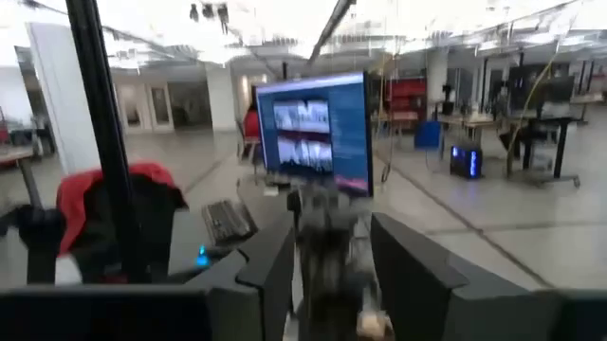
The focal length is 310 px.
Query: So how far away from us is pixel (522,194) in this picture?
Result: 13.4 feet.
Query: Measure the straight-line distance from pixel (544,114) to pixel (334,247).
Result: 17.2 feet.
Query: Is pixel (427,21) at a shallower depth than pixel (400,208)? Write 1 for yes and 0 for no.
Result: 0
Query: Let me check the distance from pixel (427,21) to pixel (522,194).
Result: 10.9 feet.
